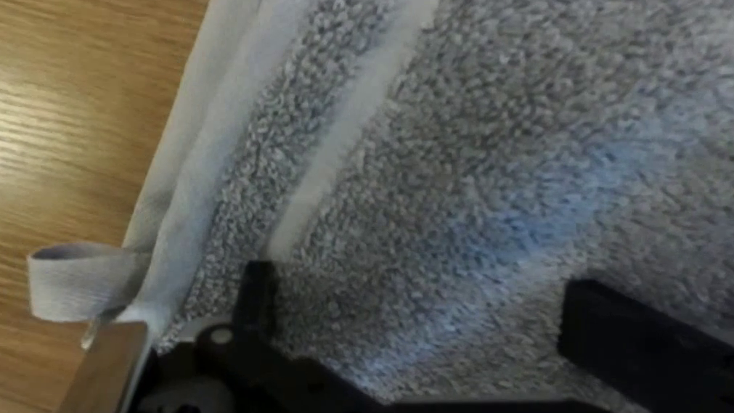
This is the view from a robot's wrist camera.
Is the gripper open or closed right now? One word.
Open
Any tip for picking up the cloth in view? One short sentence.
Pinch a thick bunch of the fabric and lift slowly so it doesn't slip or drag.
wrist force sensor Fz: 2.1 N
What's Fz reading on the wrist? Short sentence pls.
The wrist Fz reading is 2.1 N.
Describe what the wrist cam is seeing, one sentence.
A grey terry towel with a fabric hanging loop lies on a wood-grain surface, with dark gripper parts along the bottom and right edges.
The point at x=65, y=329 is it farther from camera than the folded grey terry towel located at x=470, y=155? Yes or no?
yes
